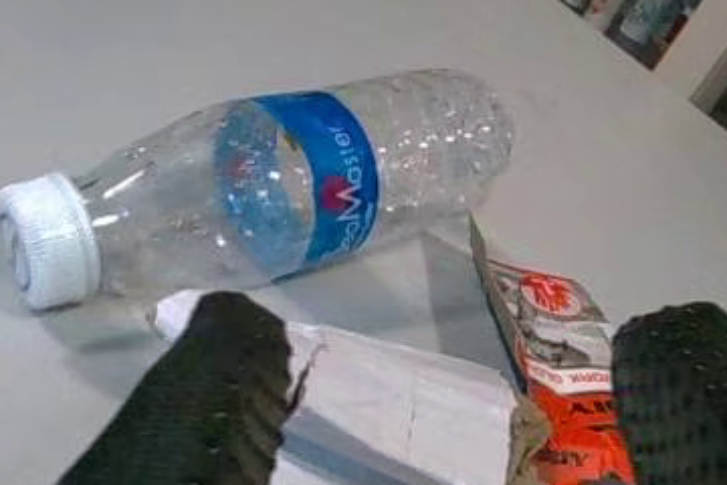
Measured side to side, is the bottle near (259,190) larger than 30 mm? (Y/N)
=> Y
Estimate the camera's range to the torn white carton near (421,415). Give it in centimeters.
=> It's 18.9 cm away.
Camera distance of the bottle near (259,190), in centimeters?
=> That's 21.2 cm.
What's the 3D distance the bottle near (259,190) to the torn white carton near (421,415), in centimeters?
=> Best guess: 7.2 cm.
